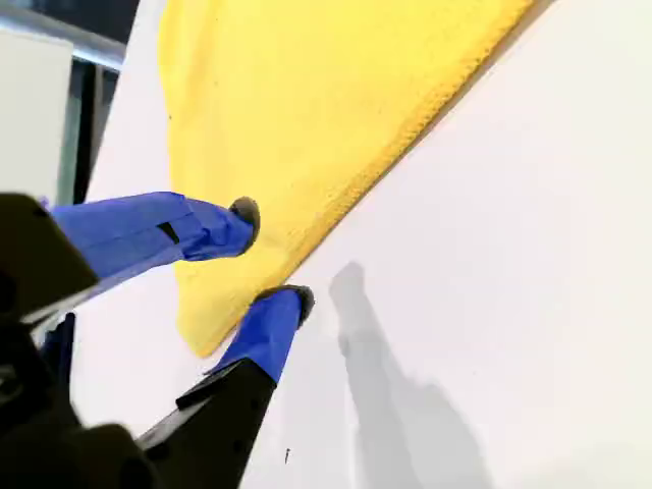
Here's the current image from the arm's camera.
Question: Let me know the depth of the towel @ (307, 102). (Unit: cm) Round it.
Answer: Roughly 22 centimeters.

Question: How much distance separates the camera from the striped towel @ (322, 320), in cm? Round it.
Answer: I can't find the striped towel in this picture.

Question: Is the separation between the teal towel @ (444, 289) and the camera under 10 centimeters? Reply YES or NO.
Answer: I can't see the teal towel here.

